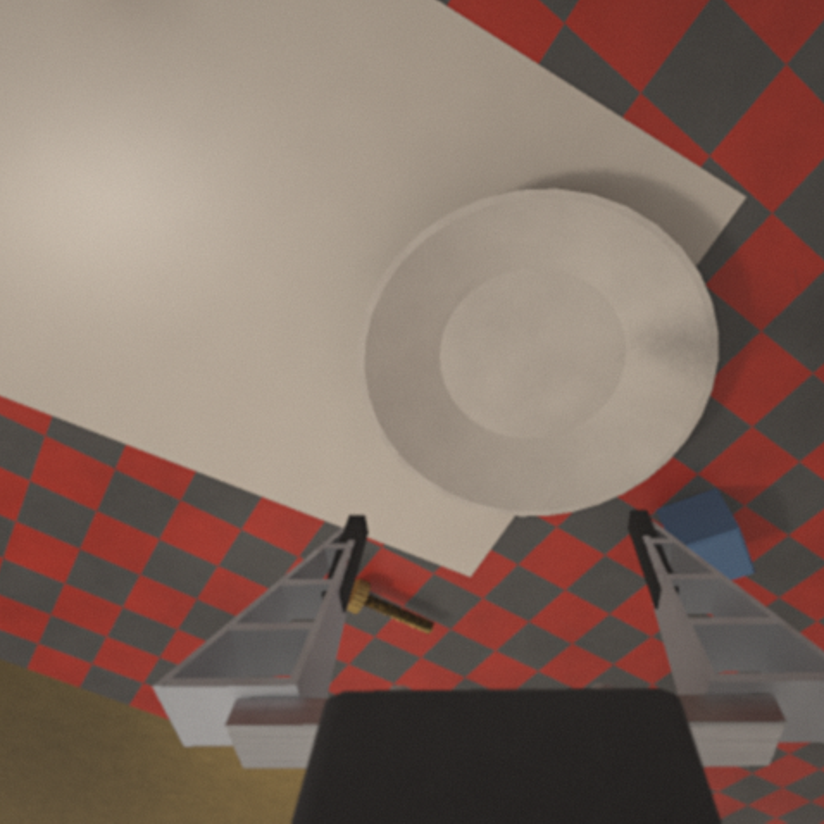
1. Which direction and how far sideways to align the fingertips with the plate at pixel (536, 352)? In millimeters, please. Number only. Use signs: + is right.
20
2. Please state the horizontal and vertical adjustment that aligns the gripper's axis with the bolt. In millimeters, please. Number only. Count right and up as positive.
(-63, -159)
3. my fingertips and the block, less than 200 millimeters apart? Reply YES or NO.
YES
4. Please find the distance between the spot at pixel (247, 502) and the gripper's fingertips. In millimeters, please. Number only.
200
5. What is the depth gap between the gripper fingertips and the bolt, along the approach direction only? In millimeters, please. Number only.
106
